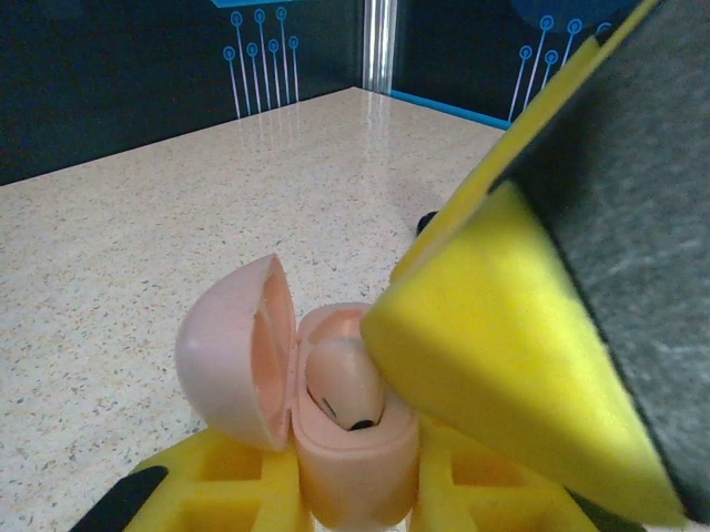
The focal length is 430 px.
further back: the point at (363, 249) or the point at (198, 23) = The point at (198, 23).
camera depth of the point at (651, 415) = 4 centimeters.
the point at (6, 339) depth estimate = 28 centimeters.
camera-to-point at (108, 210) distance = 41 centimeters.
viewer distance to the point at (145, 399) = 25 centimeters.
